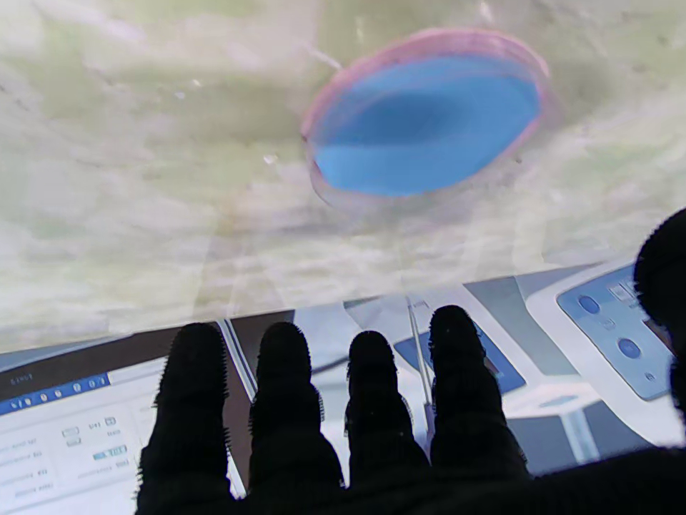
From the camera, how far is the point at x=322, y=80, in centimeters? 11.1
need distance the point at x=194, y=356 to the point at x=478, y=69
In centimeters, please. 11.8
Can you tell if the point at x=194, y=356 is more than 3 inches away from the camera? Yes.
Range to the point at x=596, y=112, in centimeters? 14.4
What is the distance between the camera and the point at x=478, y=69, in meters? 0.113
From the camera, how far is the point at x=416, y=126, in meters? 0.136
